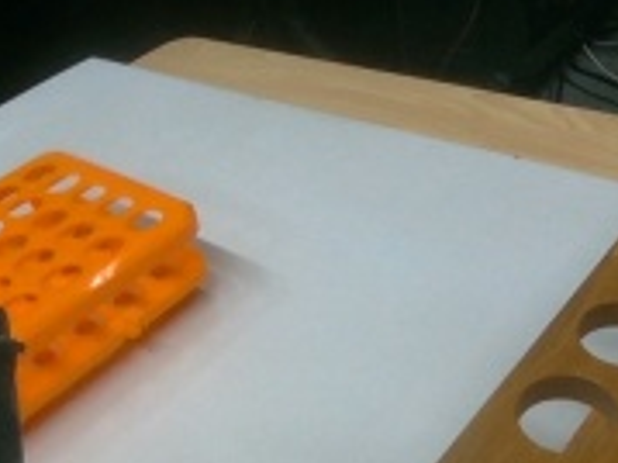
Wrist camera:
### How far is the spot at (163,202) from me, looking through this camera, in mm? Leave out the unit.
344

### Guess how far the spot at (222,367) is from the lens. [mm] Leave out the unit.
319

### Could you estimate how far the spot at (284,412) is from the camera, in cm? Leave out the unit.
29.2

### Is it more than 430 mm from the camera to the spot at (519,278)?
nope

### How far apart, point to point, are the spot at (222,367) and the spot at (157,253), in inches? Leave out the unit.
2.2

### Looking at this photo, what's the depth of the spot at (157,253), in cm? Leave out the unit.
32.5

